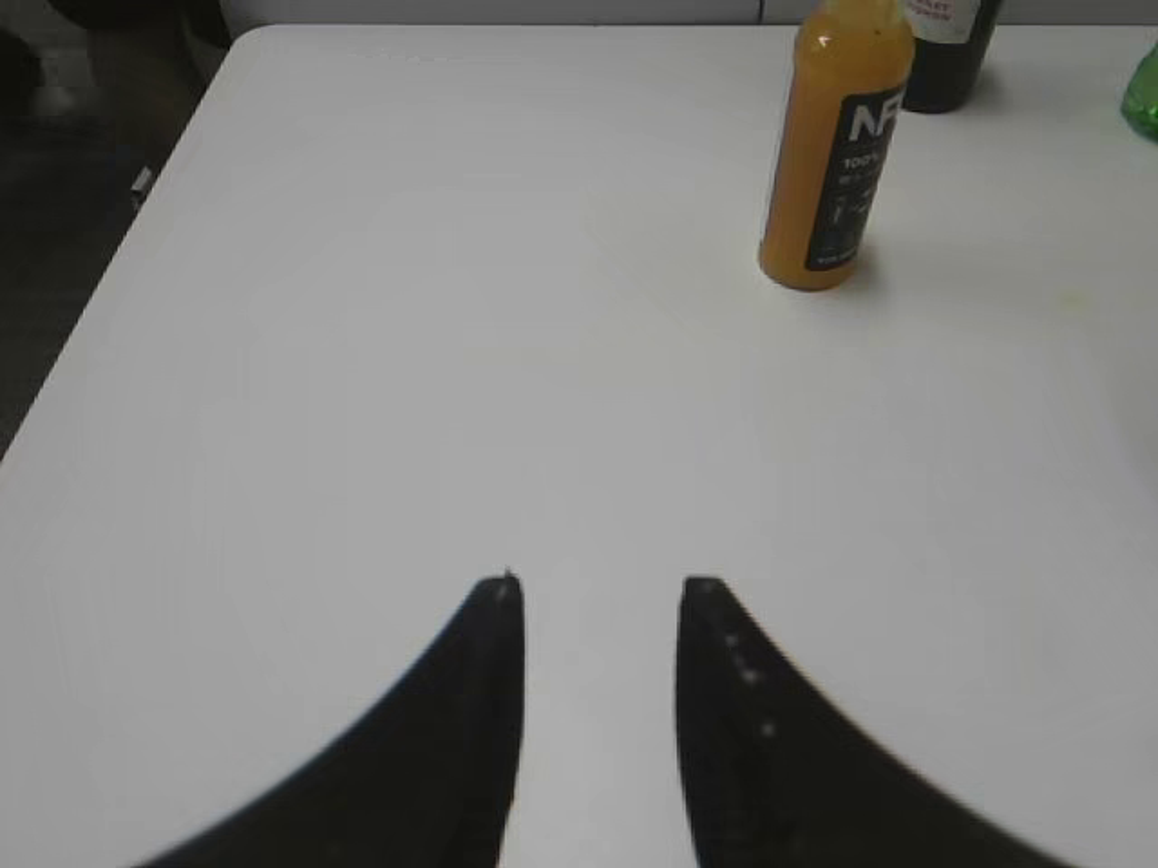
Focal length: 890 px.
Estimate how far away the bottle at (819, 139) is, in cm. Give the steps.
Actual size ≈ 4.2 cm
Edge pixels: (783, 133), (885, 151)
Apparent size = √((885 − 783)² + (151 − 133)²) = 104 px
Distance from the camera = focal length × actual size ÷ apparent size = 890 × 4.2 ÷ 104 = 35.9 cm
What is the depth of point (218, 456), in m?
0.384
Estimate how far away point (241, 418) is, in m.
0.397
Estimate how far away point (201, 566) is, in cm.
34.9
